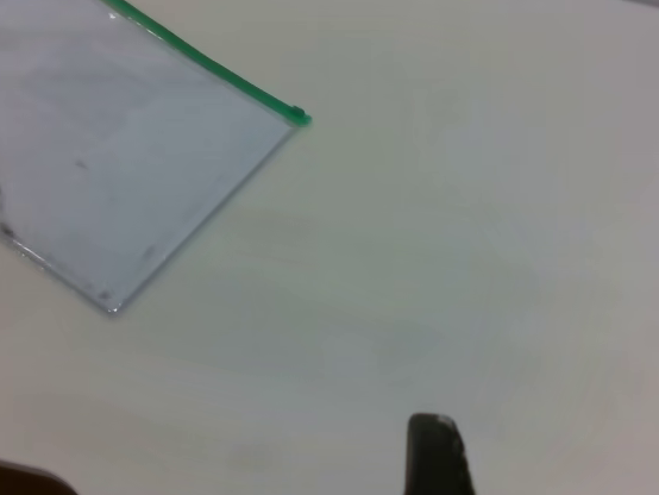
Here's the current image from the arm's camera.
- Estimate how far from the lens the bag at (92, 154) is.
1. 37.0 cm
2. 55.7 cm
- 2.
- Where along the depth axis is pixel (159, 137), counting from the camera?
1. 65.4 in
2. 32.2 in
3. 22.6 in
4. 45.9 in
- 3.
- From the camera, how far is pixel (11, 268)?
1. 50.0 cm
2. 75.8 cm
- 1.
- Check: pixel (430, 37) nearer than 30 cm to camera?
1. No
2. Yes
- 1.
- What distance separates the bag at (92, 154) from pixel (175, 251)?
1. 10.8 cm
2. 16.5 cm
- 1.
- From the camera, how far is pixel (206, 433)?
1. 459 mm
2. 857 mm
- 1.
